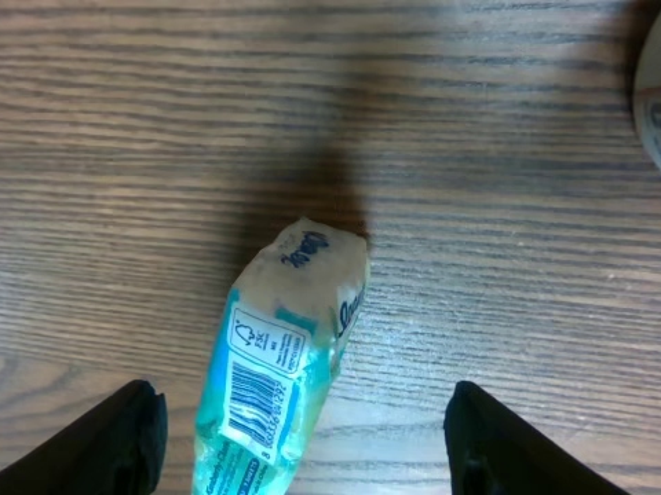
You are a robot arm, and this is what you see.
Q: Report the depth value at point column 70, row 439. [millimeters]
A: Approximately 63 mm.
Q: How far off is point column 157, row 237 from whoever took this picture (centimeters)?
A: Looks like 14.9 cm.
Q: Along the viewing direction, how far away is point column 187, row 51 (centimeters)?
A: Depth: 12.5 cm.
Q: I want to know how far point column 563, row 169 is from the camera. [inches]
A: Somewhere near 5.0 in.
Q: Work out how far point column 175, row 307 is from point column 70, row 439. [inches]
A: approx 3.8 in
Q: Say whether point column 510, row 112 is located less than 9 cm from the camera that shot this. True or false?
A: false
